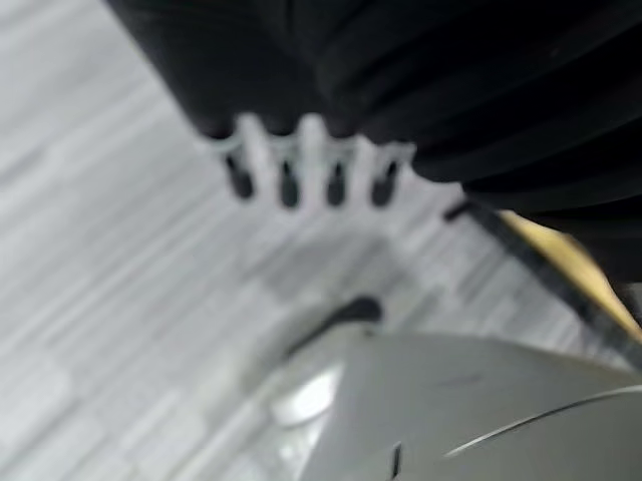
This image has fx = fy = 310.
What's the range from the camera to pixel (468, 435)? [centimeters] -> Approximately 12.4 centimeters
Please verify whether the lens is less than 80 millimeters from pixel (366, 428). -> Nope
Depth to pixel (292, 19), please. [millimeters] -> Approximately 71 millimeters
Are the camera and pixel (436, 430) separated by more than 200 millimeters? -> Nope
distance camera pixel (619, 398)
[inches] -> Approximately 4.3 inches
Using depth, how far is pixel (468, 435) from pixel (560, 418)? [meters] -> Approximately 0.032 meters
